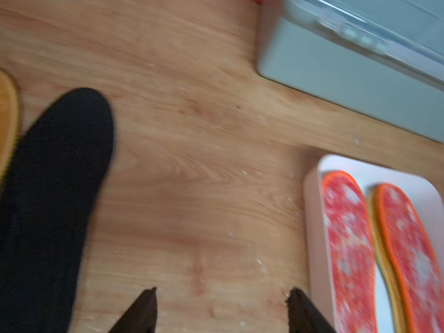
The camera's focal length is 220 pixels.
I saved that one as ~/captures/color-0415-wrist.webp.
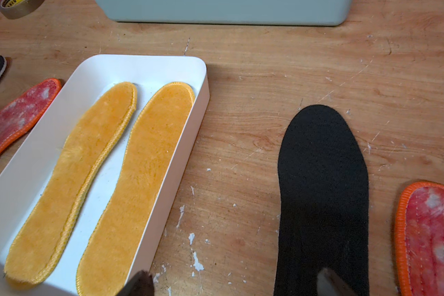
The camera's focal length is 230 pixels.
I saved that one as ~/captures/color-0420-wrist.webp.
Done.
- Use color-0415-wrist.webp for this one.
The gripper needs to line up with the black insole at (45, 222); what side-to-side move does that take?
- Looks like 14.5 cm left.
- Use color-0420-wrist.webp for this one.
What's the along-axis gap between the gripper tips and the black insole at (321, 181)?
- Looks like 11.9 cm.
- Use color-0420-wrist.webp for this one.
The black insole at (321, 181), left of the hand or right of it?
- Right!
